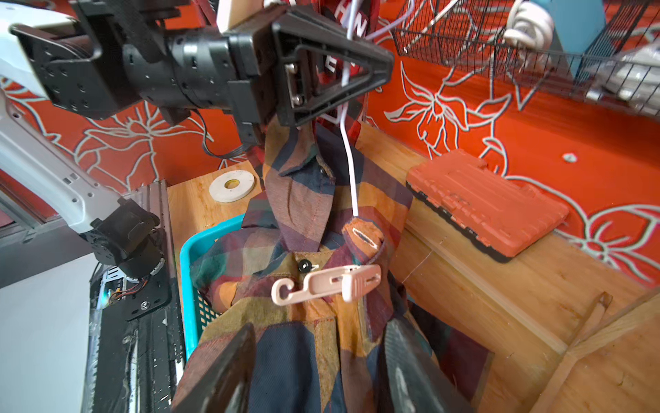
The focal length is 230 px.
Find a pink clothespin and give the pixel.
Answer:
(327,283)

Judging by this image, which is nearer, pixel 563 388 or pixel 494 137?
pixel 563 388

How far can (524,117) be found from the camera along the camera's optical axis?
1.628ft

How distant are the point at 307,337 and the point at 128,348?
389mm

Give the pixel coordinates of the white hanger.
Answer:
(351, 171)

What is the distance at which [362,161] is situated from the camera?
0.869 feet

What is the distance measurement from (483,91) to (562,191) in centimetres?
26.2

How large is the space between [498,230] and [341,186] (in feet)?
1.16

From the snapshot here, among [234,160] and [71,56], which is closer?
[71,56]

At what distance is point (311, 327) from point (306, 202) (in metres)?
0.12

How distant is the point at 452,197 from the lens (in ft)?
1.63

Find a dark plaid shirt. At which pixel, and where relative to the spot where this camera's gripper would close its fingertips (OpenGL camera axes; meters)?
(296,358), offset (-0.018, -0.045, -0.055)

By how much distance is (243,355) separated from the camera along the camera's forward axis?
0.08 metres

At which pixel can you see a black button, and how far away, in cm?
[303, 266], 21.9 cm

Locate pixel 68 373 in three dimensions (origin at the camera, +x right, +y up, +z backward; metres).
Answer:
(-0.385, -0.243, -0.350)

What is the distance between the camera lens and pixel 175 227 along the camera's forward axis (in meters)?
0.56

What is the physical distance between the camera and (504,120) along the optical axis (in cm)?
52.9

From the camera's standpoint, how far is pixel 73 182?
0.34 m

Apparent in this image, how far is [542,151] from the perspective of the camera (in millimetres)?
489

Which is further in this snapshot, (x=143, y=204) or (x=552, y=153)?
(x=143, y=204)

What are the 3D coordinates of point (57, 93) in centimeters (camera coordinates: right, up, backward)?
(-23.6, 8.9, -20.6)
